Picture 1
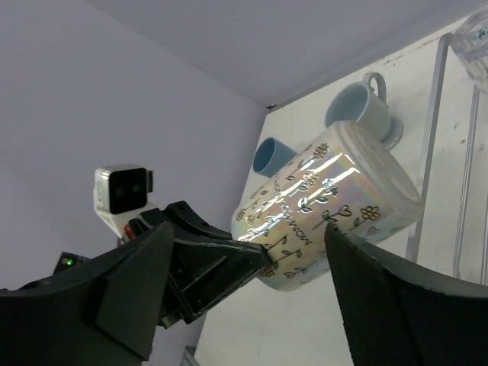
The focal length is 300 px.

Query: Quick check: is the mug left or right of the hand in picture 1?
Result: Right
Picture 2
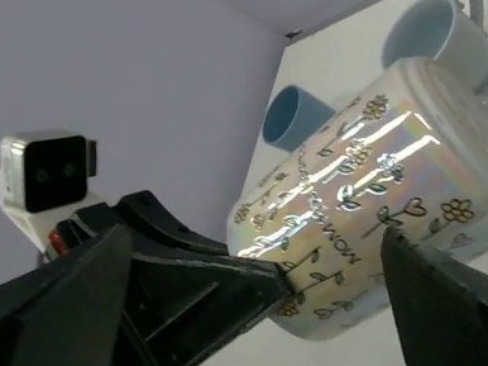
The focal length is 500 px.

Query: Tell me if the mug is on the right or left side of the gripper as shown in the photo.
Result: Right
